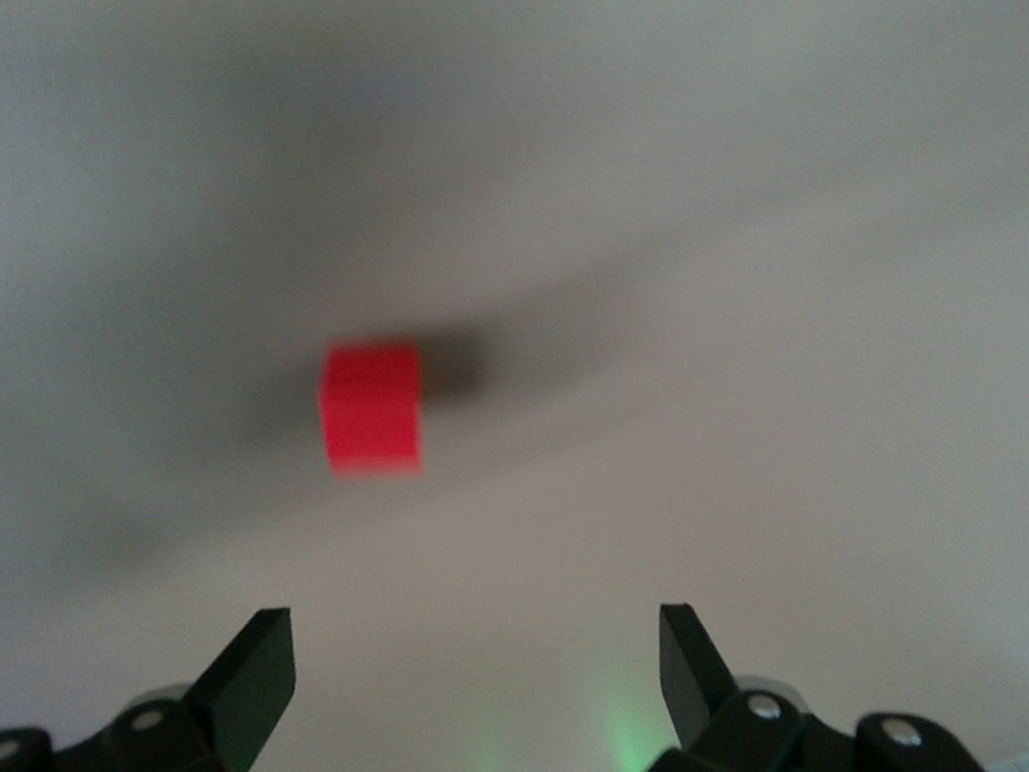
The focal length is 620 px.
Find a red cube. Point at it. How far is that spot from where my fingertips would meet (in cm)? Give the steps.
Where the fingertips would meet: pixel (477, 615), depth ≈ 16.4 cm
Red cube: pixel (372, 407), depth ≈ 22.4 cm
Ahead = object depth - fingertip depth = 22.4 - 16.4 = 6.0 cm
Right of the fingertips ≈ -4.2 cm
Down from the fingertips ≈ -5.3 cm
Total distance = √(ahead² + right² + down²) = √(6.0² + (-4.2)² + (-5.3)²) = 9.0 cm
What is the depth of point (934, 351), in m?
0.27
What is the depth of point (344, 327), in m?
0.23
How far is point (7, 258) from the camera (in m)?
0.20
